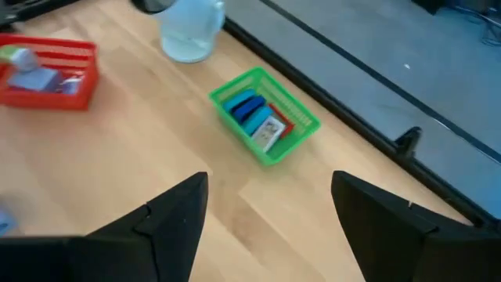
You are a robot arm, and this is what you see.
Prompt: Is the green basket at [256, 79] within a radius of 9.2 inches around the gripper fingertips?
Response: nope

